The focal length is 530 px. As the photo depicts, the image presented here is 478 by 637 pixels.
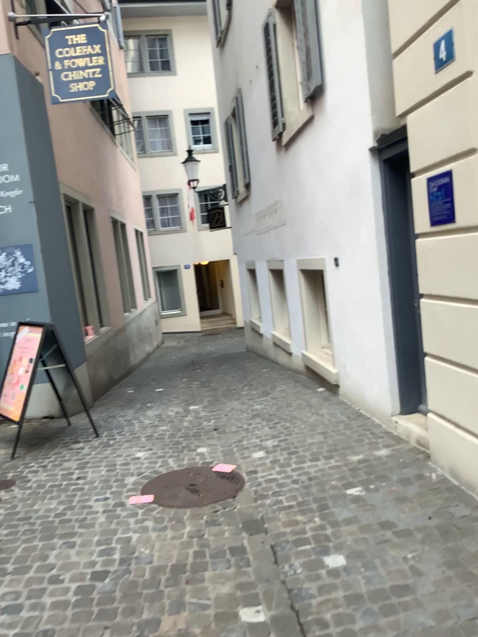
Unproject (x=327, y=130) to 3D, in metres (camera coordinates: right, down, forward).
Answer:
(0.77, -1.65, 4.60)

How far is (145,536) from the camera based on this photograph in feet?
9.75

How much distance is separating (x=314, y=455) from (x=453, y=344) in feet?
4.69

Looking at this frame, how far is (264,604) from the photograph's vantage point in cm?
231

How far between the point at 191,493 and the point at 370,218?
2.40m

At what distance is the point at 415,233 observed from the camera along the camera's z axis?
10.2 feet

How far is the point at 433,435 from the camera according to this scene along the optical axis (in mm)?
3342

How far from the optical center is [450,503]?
2.91 meters

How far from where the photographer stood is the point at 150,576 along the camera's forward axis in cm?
257

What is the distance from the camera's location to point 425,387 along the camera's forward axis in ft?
10.8

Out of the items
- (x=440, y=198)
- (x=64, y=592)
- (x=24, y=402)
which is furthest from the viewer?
(x=24, y=402)

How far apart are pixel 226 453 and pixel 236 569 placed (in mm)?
1620

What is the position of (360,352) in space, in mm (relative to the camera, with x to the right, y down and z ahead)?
(1051, 292, 4606)

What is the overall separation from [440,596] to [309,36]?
456 cm

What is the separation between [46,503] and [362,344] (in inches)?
107

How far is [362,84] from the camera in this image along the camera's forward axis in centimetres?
389

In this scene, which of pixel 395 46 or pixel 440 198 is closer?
pixel 440 198

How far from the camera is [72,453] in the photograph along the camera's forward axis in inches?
174

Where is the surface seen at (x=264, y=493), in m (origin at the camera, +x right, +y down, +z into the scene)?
(0.16, 1.12, 3.41)

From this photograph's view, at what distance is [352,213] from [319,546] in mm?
2607

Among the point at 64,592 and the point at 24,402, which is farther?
the point at 24,402

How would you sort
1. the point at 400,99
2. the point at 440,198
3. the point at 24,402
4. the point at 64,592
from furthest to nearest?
the point at 24,402 → the point at 400,99 → the point at 440,198 → the point at 64,592
